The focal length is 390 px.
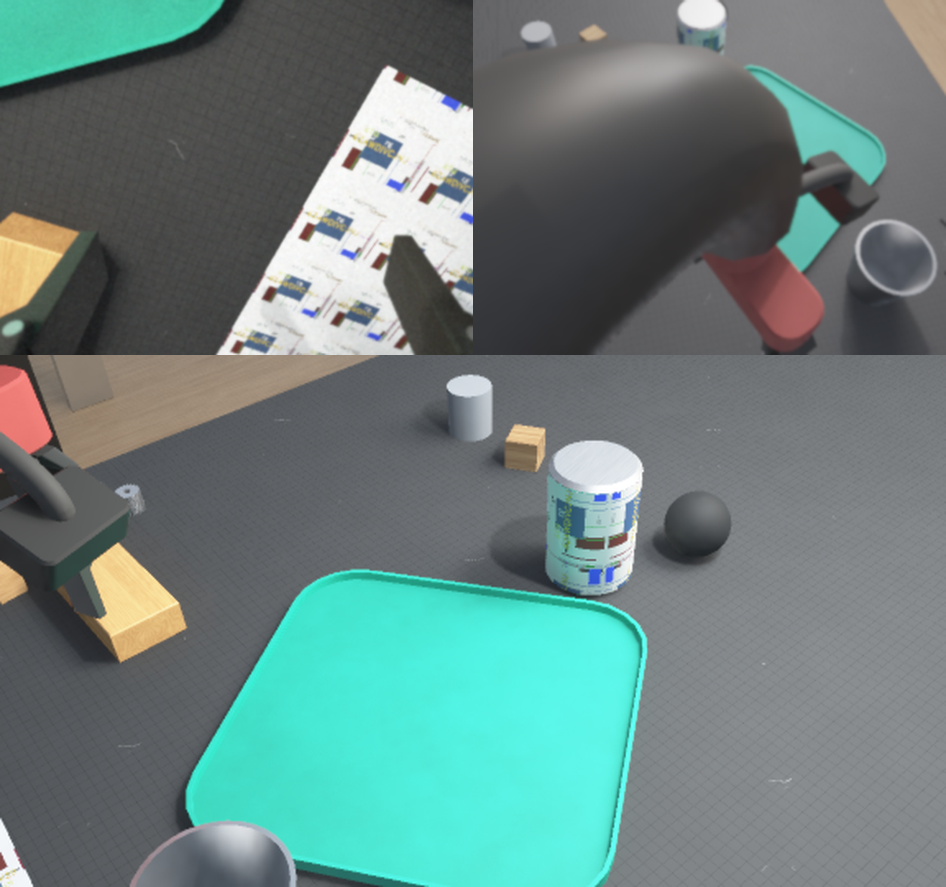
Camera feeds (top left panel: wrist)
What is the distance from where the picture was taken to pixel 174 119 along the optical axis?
243 millimetres

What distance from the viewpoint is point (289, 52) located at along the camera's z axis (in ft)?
0.74

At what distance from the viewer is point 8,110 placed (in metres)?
0.24

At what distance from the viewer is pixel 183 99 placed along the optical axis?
238mm

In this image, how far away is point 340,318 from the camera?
0.30 meters

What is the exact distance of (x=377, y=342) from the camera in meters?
0.31

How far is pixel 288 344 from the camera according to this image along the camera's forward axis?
0.32 metres

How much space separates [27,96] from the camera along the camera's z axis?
9.42 inches
